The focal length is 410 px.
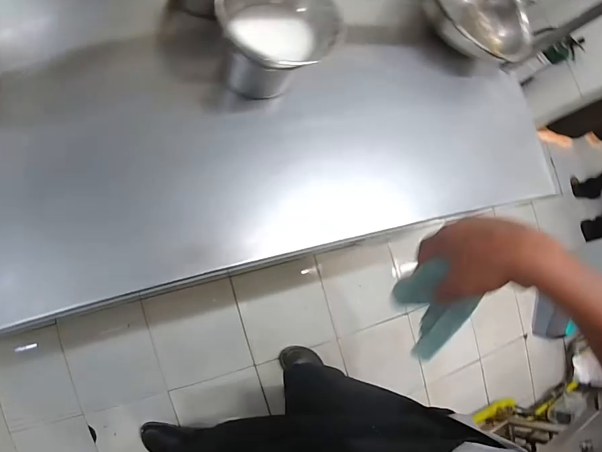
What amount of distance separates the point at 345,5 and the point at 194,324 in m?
0.965

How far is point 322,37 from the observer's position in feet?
1.555

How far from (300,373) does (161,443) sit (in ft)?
1.572

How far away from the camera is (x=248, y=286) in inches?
51.28

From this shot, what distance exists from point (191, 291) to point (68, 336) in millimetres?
421

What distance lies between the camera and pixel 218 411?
117.2cm

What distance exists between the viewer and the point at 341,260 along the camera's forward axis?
4.628ft

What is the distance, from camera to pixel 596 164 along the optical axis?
2047mm

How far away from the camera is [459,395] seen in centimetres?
146.0

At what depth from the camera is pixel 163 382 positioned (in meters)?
1.127

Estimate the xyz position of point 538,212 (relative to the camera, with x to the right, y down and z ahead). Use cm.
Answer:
(116.5, -9.3, 179.2)

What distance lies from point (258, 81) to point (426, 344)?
40.8 centimetres

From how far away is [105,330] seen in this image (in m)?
1.125

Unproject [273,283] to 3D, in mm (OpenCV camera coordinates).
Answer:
(-91, 185, 1329)

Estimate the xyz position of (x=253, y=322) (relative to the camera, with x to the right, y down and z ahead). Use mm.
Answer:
(-154, 300, 1270)

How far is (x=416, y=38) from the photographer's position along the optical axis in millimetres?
720

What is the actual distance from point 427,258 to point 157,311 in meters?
0.957
